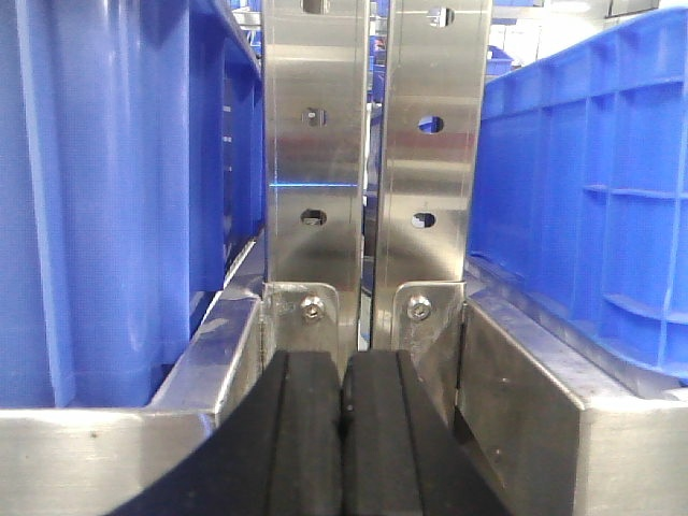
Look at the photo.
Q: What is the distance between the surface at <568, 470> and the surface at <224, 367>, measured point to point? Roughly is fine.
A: 0.15 meters
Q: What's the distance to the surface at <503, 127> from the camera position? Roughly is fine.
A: 0.30 meters
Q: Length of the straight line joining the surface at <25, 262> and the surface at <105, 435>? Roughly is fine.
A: 0.07 meters
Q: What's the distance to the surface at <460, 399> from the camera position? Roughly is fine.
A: 0.31 meters
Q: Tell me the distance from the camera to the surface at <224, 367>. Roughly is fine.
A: 0.22 meters
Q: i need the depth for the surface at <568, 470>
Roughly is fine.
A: 0.23 meters
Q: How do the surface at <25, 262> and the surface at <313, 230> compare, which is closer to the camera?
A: The surface at <25, 262>
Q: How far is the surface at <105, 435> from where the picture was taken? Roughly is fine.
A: 0.19 meters
